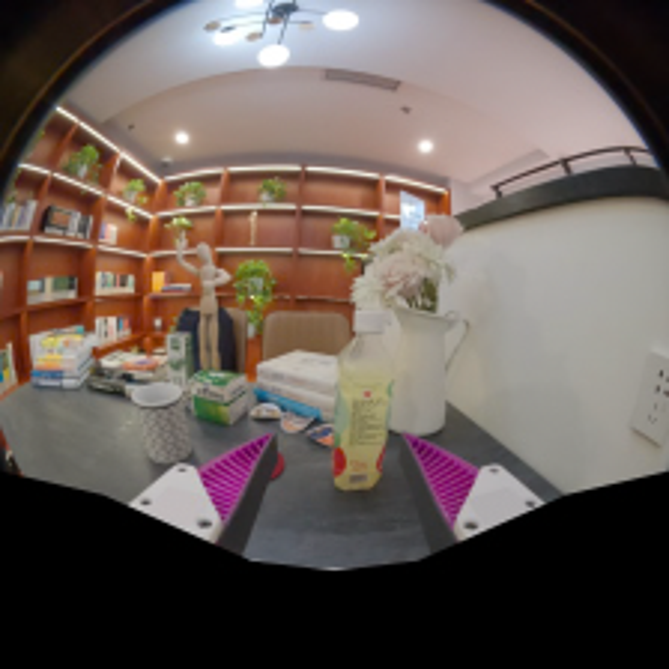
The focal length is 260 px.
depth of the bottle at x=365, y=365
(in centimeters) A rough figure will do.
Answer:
about 25 cm
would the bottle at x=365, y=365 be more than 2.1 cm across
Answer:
yes
